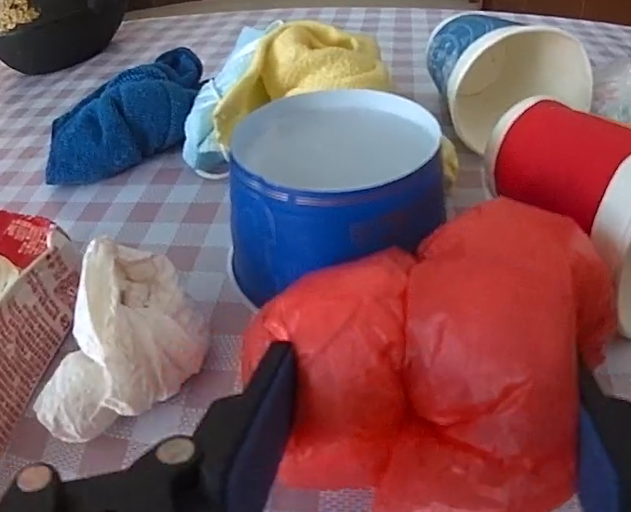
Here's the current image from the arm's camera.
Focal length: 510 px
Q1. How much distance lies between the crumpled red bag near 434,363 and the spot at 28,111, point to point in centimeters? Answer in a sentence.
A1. A string stretched from the crumpled red bag near 434,363 to the spot at 28,111 would measure 37.2 cm.

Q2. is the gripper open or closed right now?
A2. it's open, with its jaws apart on either side of the red bag.

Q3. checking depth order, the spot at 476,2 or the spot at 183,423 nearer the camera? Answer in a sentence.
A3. Of the two, the spot at 476,2 and the spot at 183,423, the one nearest the camera is the spot at 183,423.

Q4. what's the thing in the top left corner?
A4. part of a dark bowl

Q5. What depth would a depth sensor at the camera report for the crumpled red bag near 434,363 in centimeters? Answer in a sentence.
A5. The depth of the crumpled red bag near 434,363 is 9.2 cm.

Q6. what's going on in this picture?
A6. a gripper is at a crumpled red plastic bag on a checkered tablecloth, with paper cups, cloths, a blue container and other crumpled items around it.

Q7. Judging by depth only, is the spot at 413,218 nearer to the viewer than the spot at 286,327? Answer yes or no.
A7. no

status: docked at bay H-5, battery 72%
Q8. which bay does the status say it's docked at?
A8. it's docked at bay H-5.

